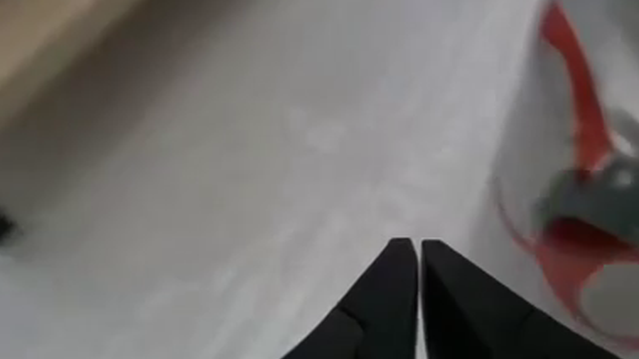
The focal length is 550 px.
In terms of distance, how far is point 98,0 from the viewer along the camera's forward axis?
7.34 inches

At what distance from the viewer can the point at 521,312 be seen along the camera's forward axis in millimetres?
71

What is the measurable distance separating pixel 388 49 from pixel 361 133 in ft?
0.14

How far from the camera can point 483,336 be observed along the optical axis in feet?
0.21

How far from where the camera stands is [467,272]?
8.7 cm

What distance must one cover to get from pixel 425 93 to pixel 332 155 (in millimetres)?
47

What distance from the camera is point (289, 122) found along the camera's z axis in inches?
8.24

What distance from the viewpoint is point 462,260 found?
93mm

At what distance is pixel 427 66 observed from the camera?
22.0 cm

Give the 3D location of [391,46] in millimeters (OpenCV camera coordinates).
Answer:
(31, -56, 226)

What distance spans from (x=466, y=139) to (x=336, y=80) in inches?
2.27

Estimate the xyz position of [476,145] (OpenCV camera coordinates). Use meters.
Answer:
(0.058, -0.012, 0.196)

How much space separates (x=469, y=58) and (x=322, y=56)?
0.198ft

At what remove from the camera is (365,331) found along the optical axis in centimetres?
6.8

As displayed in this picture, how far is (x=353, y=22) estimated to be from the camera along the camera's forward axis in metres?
0.23

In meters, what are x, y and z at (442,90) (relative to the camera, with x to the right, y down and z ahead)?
(0.049, -0.036, 0.213)
